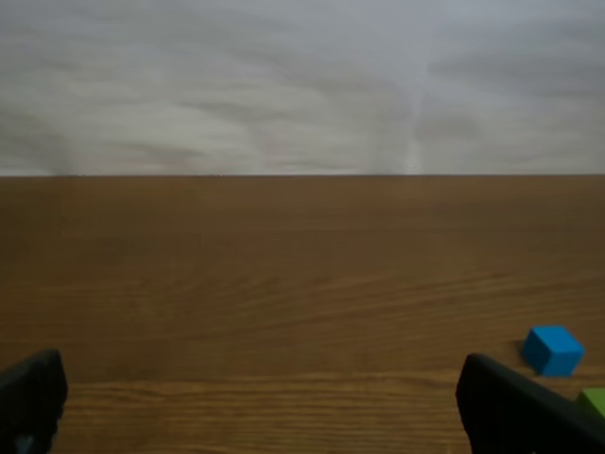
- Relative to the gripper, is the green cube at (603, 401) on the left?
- No
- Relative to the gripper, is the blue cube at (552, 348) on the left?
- No
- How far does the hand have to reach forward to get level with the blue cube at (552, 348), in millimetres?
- 175 millimetres more.
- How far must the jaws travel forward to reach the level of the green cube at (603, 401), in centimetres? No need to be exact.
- Approx. 13 centimetres.
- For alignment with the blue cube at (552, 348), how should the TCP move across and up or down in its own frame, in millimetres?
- It's 211 millimetres right and 143 millimetres down in the gripper's frame.
